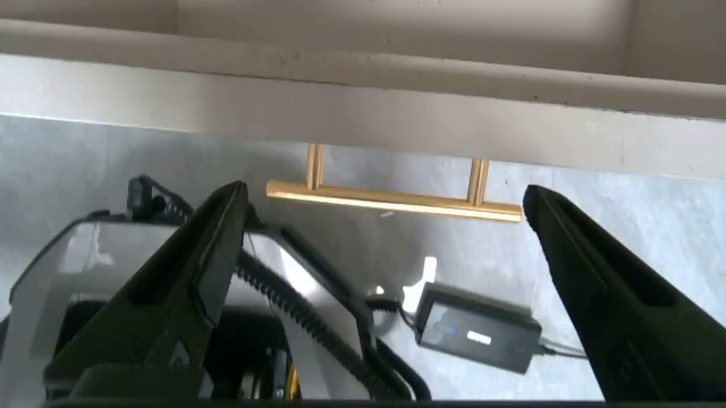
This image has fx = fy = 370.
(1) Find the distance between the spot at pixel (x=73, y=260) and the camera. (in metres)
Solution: 0.46
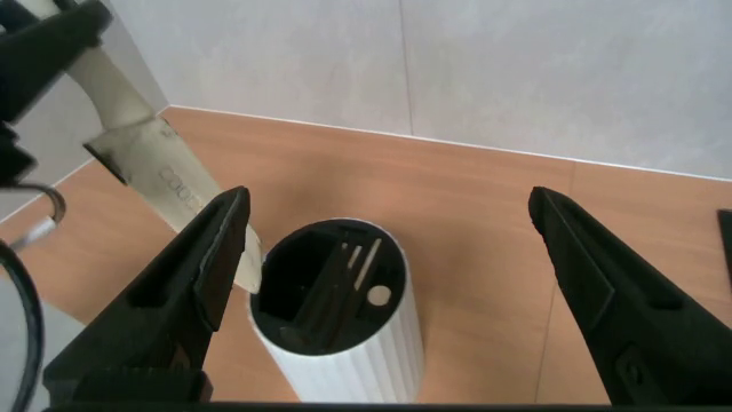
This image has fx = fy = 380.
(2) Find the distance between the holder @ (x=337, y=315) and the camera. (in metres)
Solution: 0.32
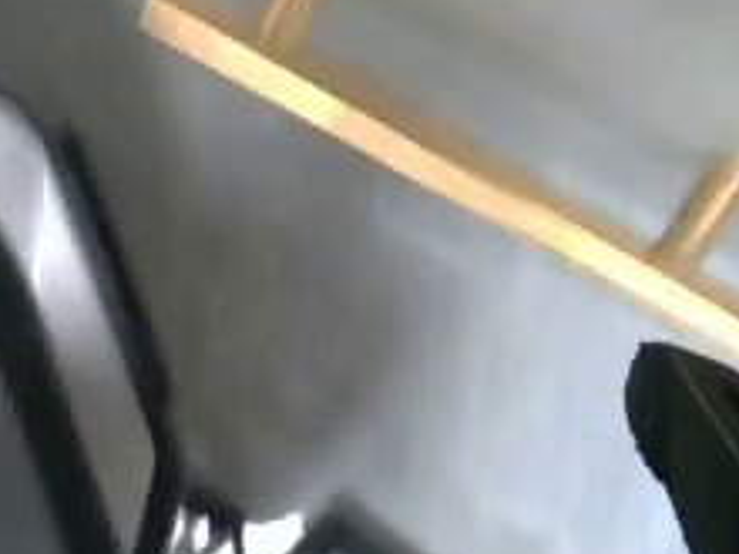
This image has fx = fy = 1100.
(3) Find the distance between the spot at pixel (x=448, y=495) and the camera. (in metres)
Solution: 0.74
